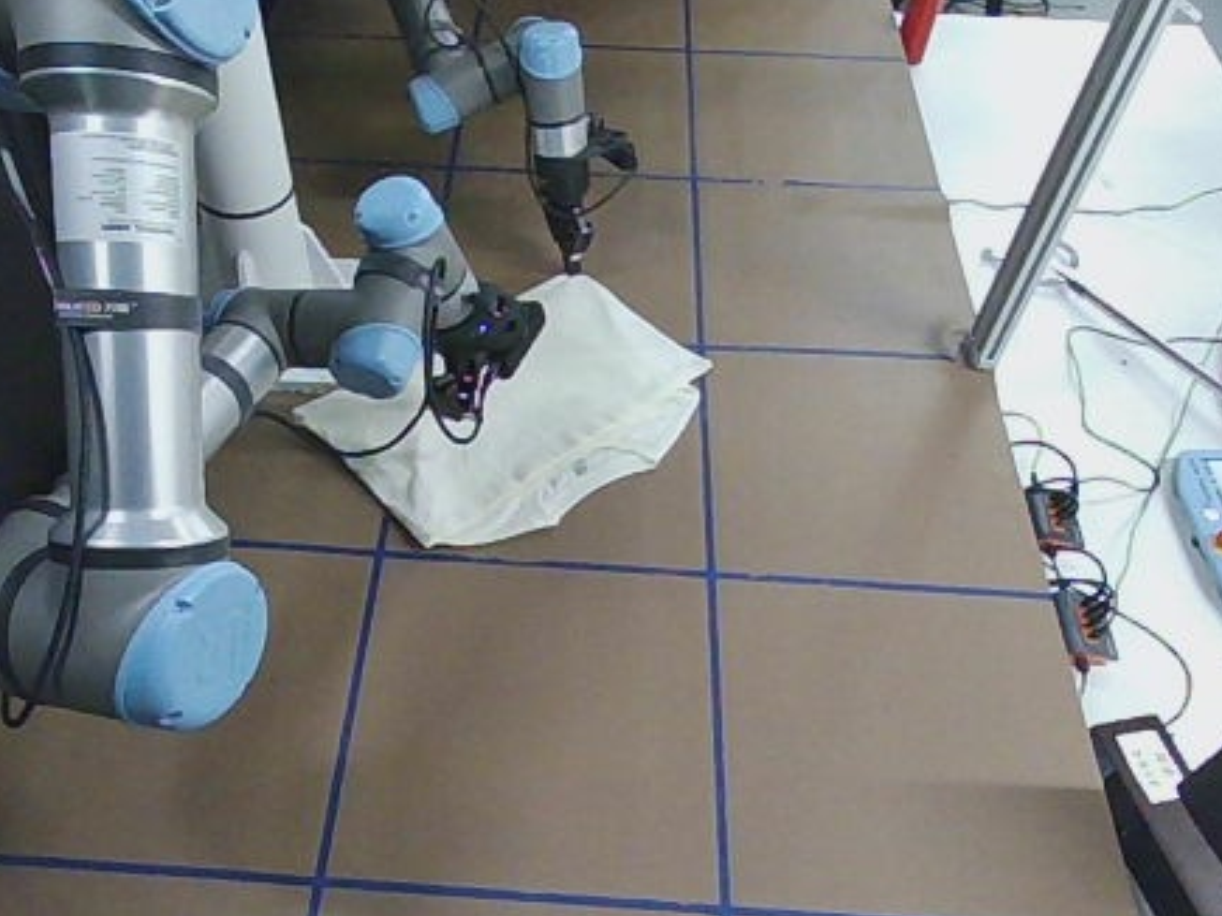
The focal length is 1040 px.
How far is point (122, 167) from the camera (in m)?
0.616
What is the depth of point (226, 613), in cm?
68.8
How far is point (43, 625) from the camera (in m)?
0.677
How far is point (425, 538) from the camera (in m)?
1.248
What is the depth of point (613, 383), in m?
1.405
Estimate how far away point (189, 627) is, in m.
0.657
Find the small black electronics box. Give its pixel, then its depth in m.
(1052, 509), 1.377 m
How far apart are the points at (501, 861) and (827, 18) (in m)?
1.780
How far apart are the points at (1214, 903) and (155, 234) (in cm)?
114.2
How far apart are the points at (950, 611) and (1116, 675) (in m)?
0.254
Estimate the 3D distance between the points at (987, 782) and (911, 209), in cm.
98.3
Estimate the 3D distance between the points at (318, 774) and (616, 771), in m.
0.312
